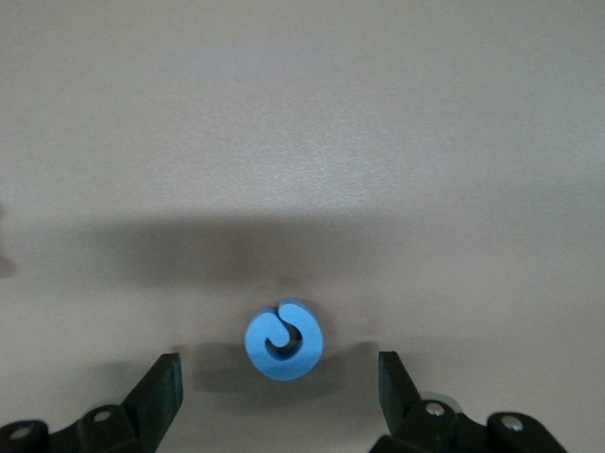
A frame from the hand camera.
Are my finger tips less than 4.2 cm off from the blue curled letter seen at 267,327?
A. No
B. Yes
B
